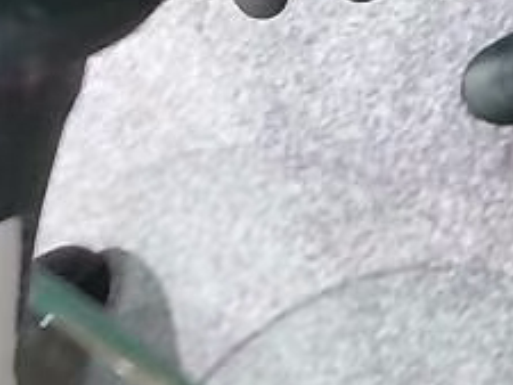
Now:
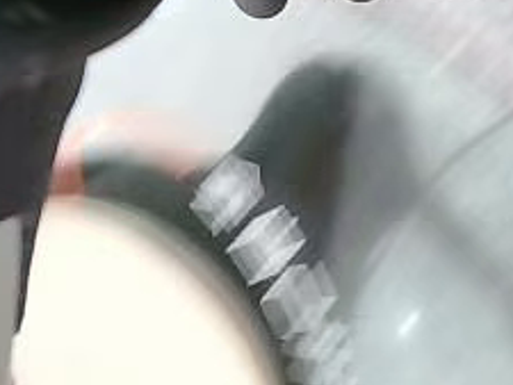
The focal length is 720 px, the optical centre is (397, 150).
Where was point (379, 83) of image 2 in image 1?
[147, 272]
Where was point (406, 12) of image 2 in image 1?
[175, 198]
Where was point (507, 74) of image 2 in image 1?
[282, 268]
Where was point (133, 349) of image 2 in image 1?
out of view
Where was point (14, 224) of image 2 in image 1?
on the gripper
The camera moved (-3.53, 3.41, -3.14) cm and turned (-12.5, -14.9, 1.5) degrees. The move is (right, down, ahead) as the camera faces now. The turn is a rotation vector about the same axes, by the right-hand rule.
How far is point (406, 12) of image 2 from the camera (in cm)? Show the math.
In image 1: (175, 198)
Lens distortion: small
Corrected for the turn = (175, 198) rotated by (12.5, 14.9, -1.5) degrees = (368, 44)
Disparity in x = 368 - 406 = -38 px
Pixels from centre = 368 - 397 = -29 px
Depth = (focal length * move right - pixels from centre * move ahead) / disparity = (720 * (-3.53) - (-29) * (-3.14)) / (-38) = (-2541.6 - 91.06) / (-38) = -2632.66 / (-38) = 69.3 cm
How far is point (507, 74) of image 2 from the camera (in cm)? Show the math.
In image 1: (282, 268)
Lens distortion: small
Corrected for the turn = (282, 268) rotated by (12.5, 14.9, -1.5) degrees = (472, 109)
Disparity in x = 472 - 507 = -35 px
Pixels from centre = 472 - 397 = 75 px
Depth = (focal length * move right - pixels from centre * move ahead) / disparity = (720 * (-3.53) - 75 * (-3.14)) / (-35) = (-2541.6 - (-235.5)) / (-35) = -2306.1 / (-35) = 65.9 cm
